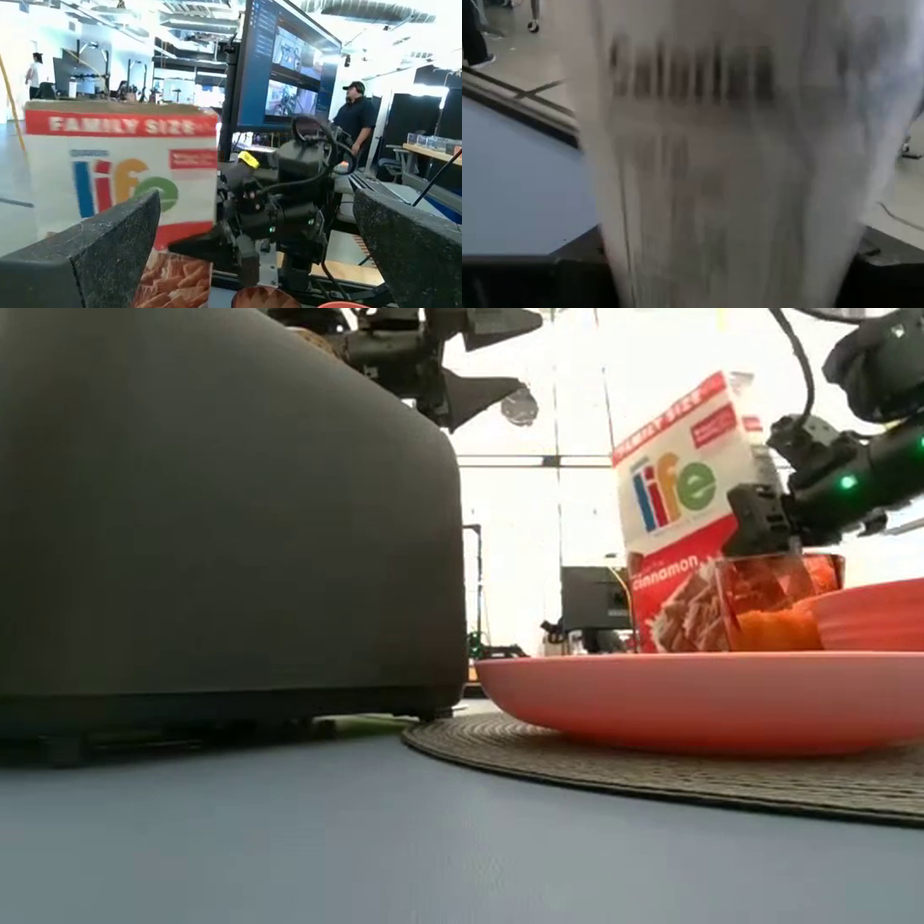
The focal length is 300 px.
Give the vertical distance between the gripper's pointing direction and the box at column 732, row 130 in the hand-mounted camera view. (Unit: cm)
=> About 4.3 centimeters up.
